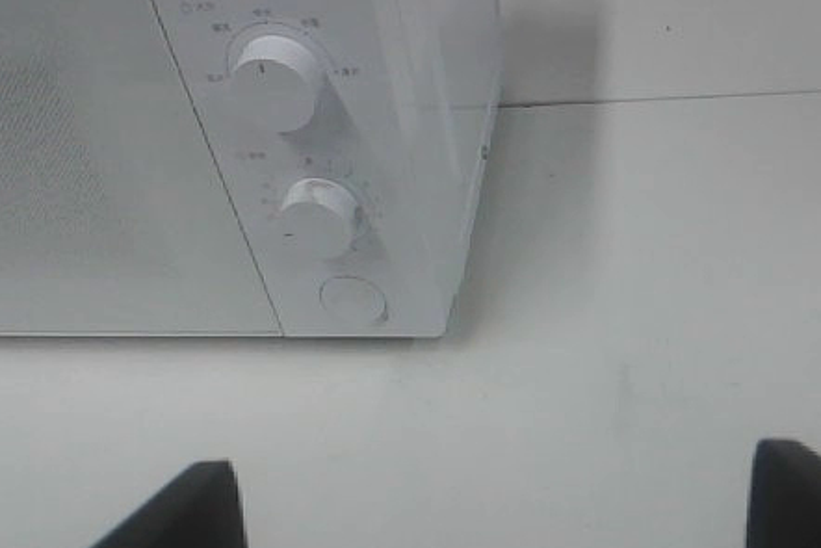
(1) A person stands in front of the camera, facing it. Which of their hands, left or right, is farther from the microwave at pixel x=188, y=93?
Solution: Left.
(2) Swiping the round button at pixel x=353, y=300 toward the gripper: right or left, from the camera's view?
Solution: Right.
